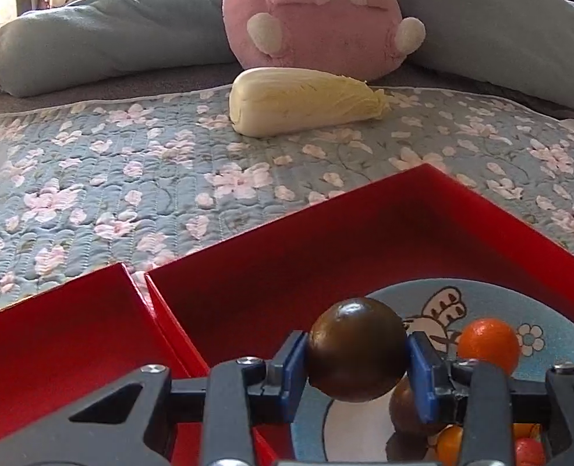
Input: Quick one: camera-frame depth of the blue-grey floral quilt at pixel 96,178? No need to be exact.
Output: 17 inches
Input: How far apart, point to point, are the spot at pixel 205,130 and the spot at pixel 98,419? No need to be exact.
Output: 19 inches
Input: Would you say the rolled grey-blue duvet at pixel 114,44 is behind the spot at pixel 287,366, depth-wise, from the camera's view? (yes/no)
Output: Yes
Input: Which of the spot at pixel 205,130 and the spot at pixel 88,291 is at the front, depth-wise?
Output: The spot at pixel 88,291
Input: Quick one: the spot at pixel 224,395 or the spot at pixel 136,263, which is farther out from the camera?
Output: The spot at pixel 136,263
